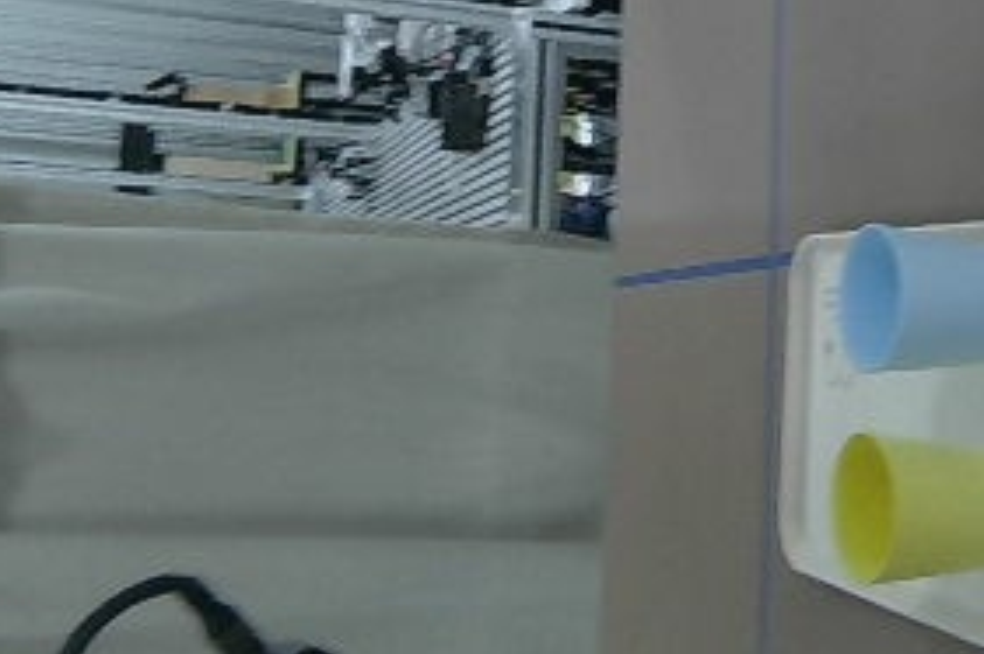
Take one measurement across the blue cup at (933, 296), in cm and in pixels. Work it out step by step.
True size ≈ 6.5 cm
Opposite edges: (933, 236), (933, 365)
Apparent size = 365 - 236 = 129 px
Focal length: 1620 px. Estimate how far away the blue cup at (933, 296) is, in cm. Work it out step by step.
Distance = focal length · true size / apparent size = 1620 · 6.5 / 129 = 81.6 cm
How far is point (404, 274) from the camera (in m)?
2.02
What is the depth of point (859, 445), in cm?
83.8
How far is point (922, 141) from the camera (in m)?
0.97
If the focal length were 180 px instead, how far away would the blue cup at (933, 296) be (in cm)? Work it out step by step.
Distance = focal length · true size / apparent size = 180 · 6.5 / 129 = 9.1 cm
